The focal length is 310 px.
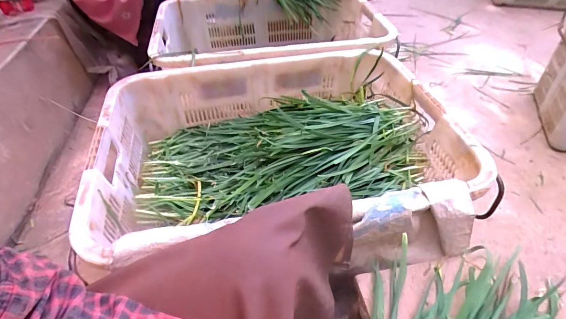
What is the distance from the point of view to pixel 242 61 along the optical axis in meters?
0.75

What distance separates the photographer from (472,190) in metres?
0.49

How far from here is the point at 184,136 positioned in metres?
0.77

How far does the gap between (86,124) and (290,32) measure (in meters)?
0.79

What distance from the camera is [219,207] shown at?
623 millimetres

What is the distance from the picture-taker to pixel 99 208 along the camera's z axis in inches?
19.58

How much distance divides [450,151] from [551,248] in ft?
0.73

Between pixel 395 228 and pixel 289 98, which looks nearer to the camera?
pixel 395 228

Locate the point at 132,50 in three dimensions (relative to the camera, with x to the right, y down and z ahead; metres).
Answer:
(-0.582, -0.423, 1.217)

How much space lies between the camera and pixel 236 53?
2.504ft

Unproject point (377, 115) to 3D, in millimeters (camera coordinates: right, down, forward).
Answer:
(203, -95, 675)

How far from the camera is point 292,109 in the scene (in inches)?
32.81

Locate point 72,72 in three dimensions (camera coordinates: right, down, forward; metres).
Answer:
(-0.749, -0.310, 1.115)

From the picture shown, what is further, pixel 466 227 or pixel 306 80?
pixel 306 80

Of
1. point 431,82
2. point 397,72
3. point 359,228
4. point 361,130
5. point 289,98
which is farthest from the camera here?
point 431,82

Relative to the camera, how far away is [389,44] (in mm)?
874

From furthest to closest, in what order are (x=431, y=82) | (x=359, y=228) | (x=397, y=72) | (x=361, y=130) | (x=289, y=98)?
1. (x=431, y=82)
2. (x=289, y=98)
3. (x=397, y=72)
4. (x=361, y=130)
5. (x=359, y=228)

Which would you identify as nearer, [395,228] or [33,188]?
[395,228]

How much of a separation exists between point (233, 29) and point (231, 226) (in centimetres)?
88.3

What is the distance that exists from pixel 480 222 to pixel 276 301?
2.468ft

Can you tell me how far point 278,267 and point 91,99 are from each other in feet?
3.93

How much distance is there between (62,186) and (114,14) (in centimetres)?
61.6

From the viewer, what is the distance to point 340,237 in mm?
453
